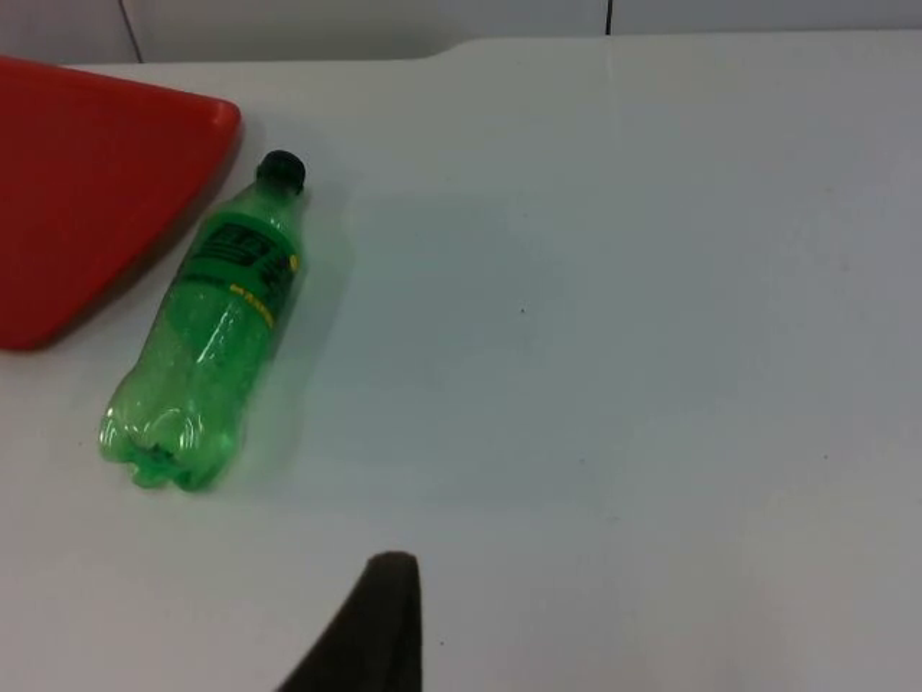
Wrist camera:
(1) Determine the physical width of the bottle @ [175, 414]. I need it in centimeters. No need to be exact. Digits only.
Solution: 6
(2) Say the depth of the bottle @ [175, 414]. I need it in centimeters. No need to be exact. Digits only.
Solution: 44
